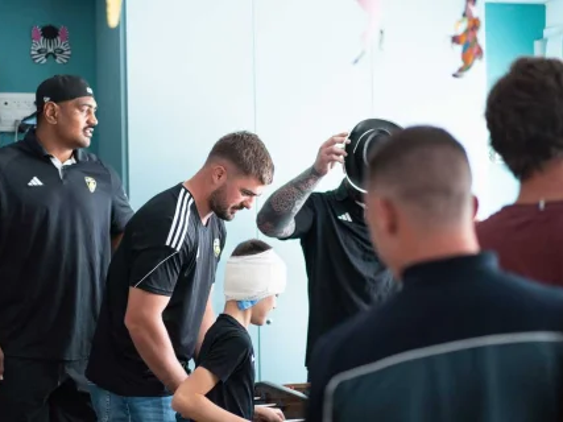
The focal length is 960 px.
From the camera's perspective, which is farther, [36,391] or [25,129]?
[25,129]

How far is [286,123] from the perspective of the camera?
3861 mm

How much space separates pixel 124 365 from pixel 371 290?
2.59 feet

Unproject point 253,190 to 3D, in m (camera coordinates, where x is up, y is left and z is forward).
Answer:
(0.06, 0.08, 2.66)

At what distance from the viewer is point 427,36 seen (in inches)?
160

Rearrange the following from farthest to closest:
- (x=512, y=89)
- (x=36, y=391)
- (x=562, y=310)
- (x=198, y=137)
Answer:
(x=198, y=137) → (x=36, y=391) → (x=512, y=89) → (x=562, y=310)

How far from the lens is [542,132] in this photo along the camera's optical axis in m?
1.44

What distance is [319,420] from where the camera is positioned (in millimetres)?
1078

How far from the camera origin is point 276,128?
3846mm

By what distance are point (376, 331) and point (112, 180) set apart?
2380 mm

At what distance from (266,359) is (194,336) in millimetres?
1200

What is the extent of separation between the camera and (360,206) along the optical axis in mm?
2960

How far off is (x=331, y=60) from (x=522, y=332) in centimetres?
298

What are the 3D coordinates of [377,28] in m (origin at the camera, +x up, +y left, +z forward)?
(0.76, -0.40, 4.00)

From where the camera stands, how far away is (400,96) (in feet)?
13.2

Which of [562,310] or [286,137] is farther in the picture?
[286,137]

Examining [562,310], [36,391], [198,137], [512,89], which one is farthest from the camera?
[198,137]

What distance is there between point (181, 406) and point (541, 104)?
3.63ft

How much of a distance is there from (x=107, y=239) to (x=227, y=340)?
44.1 inches

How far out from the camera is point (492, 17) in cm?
546

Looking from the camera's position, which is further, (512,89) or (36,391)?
(36,391)

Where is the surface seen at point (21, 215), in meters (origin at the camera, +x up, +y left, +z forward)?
(-0.01, 0.83, 3.05)

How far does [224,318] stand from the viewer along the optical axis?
2.33 metres
